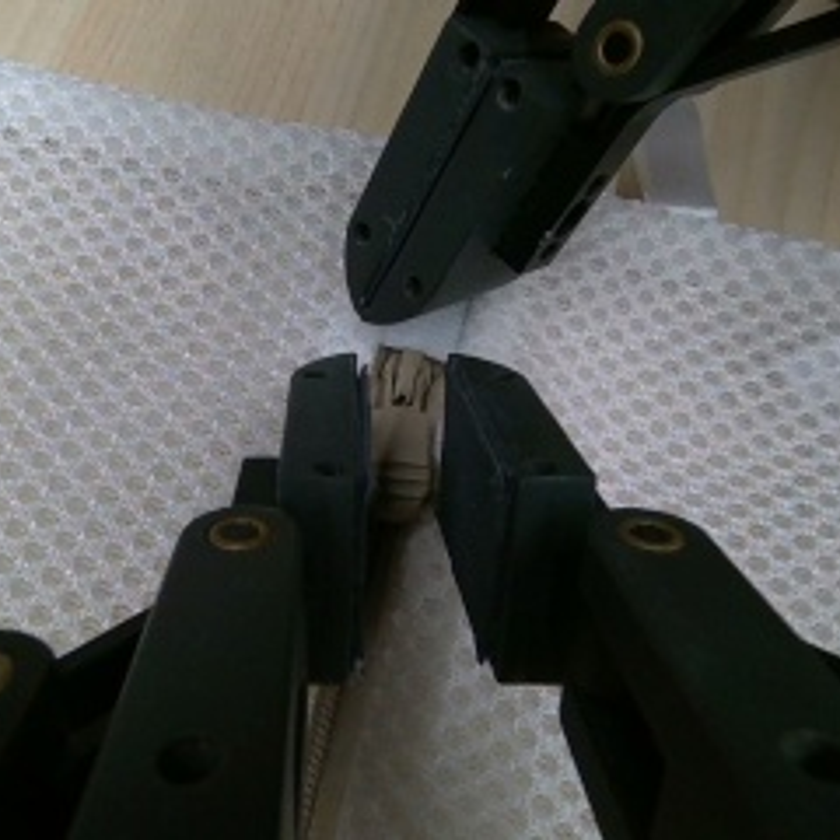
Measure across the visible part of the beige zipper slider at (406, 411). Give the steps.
Physical span: about 2.4 cm
Edge pixels: (406, 351), (406, 523)
Span in pixels = 523 - 351 = 172 px
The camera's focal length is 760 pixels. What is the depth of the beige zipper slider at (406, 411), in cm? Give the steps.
Distance from the camera = focal length * physical span / span in pixels = 760 * 2.4 / 172 = 10.6 cm
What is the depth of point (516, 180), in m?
0.089
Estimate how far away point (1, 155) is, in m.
0.123
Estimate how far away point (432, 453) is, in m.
0.101
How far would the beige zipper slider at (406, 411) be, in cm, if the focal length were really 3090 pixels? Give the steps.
Distance from the camera = focal length * physical span / span in pixels = 3090 * 2.4 / 172 = 43.1 cm
